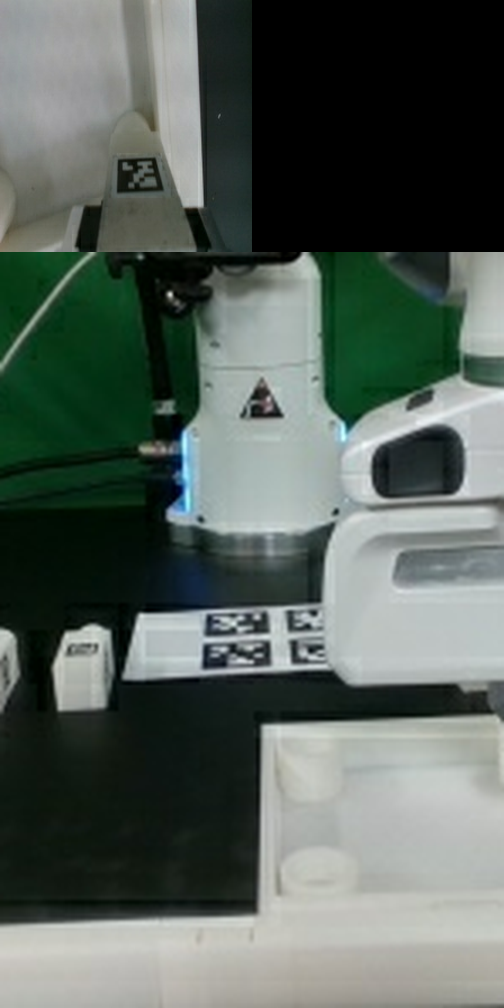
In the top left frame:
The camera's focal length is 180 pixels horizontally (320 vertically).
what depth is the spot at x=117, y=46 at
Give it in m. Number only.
0.138
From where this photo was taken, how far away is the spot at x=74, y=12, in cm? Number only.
13.2
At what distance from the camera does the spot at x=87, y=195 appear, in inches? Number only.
6.3
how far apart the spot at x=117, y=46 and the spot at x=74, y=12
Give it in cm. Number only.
3.4
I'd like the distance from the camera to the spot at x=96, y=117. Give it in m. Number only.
0.147
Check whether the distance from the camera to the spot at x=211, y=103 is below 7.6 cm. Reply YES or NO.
NO
